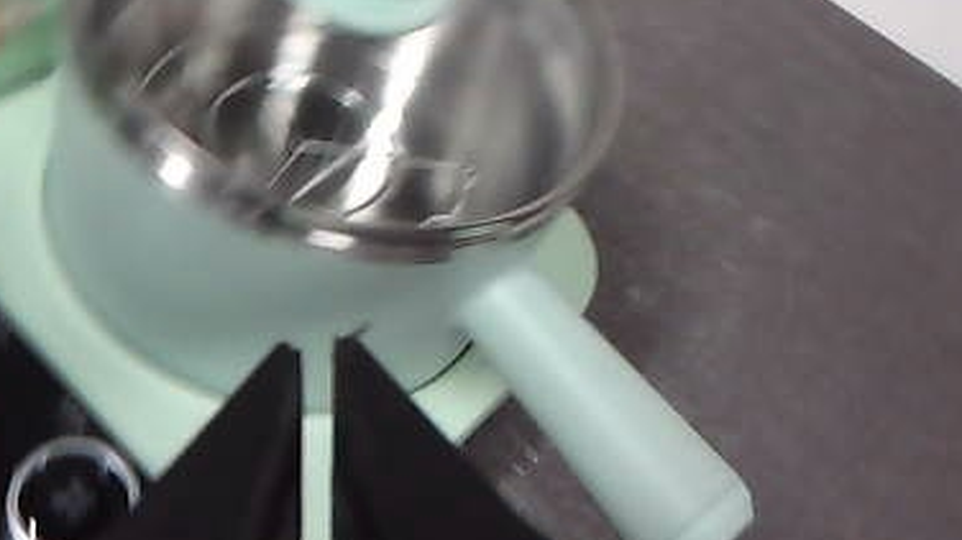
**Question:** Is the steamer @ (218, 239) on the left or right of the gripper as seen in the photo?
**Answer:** left

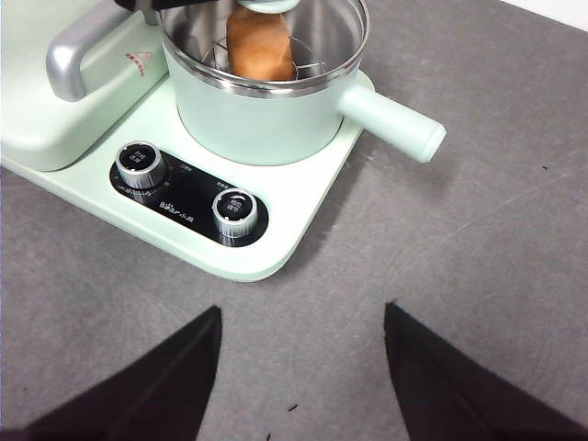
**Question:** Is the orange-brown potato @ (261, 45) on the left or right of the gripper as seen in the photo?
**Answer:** left

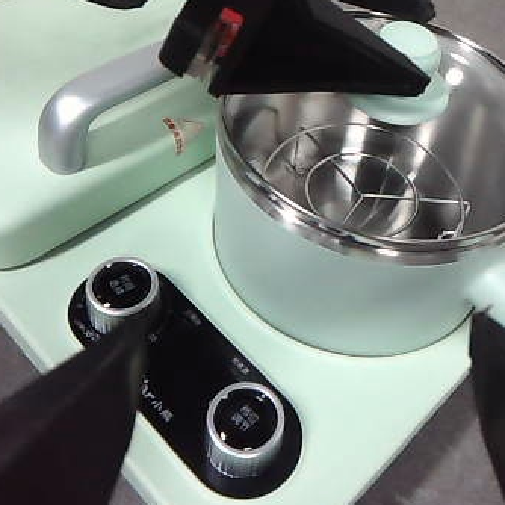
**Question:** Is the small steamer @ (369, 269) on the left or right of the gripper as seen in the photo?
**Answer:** right

